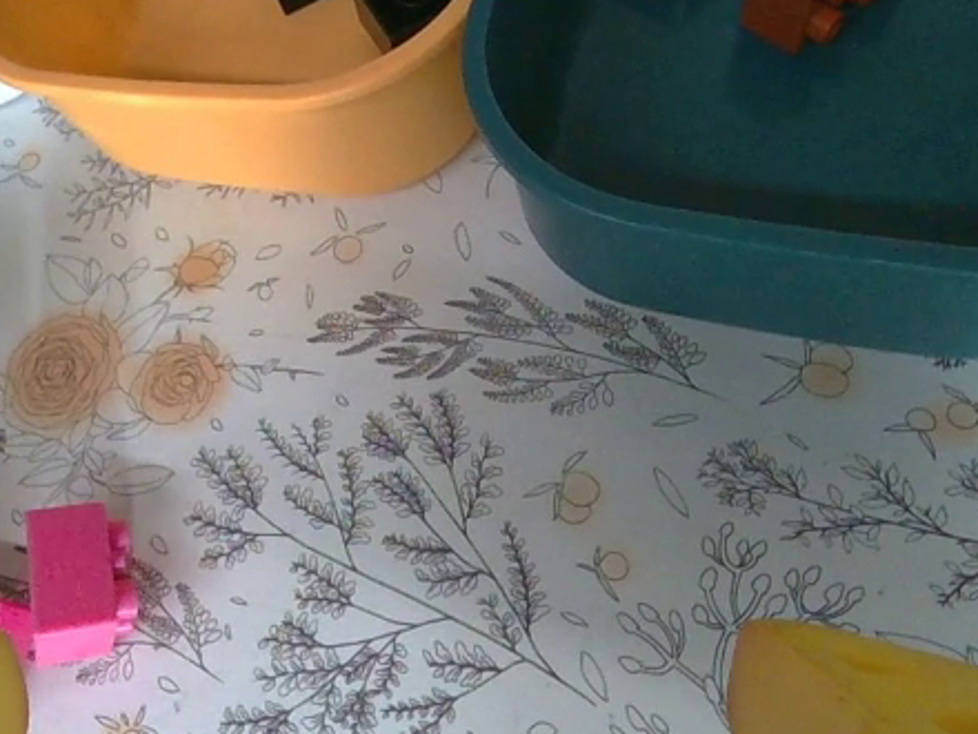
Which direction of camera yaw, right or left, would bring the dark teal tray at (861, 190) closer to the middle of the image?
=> right
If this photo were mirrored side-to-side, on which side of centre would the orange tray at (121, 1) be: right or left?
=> right
